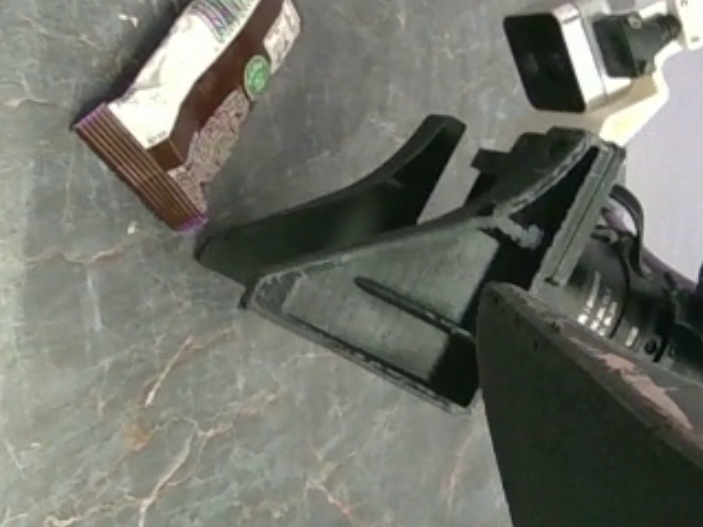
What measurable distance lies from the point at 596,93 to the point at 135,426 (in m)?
0.209

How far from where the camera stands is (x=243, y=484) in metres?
0.413

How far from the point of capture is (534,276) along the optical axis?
1.030 ft

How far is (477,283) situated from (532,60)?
4.15 inches

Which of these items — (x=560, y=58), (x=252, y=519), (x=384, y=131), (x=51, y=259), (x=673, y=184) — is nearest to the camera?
(x=51, y=259)

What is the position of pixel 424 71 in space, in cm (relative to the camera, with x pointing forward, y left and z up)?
(52.9, -3.9, 10.6)

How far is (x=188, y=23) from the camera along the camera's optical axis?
0.333m

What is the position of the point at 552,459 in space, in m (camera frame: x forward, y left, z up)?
(0.121, -0.023, -0.023)

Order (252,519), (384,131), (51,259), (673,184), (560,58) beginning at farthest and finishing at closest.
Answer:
(673,184) > (384,131) > (252,519) > (560,58) > (51,259)

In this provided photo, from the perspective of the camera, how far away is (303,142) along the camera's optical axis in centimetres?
42.9

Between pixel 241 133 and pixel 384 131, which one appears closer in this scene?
pixel 241 133

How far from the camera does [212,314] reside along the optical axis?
38.4 centimetres

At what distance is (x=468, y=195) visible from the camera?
0.417 meters

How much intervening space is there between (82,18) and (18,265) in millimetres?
86

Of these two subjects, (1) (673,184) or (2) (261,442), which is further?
(1) (673,184)

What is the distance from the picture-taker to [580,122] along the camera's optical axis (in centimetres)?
36.9

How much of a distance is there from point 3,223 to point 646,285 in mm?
229

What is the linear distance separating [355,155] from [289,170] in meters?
0.057

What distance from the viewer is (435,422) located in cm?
57.4

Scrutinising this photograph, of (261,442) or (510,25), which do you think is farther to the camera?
(261,442)

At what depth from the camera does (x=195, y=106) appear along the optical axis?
0.337m

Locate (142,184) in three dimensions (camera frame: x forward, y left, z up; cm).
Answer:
(33.1, 7.5, 2.8)

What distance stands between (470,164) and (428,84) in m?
0.123
